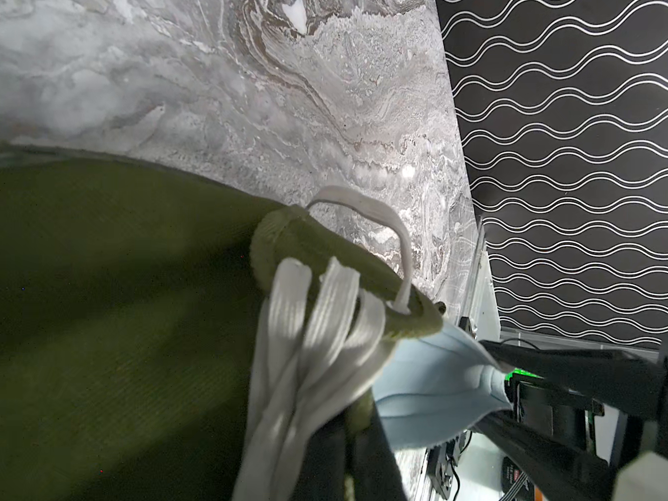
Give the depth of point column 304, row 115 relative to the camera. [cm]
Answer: Looks like 19.3 cm.
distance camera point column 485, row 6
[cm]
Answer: Its depth is about 41.4 cm.
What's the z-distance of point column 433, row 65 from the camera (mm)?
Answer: 376 mm from the camera.
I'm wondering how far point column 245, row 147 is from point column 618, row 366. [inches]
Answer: That's roughly 8.8 in.
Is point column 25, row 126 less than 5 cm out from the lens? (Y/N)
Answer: N.
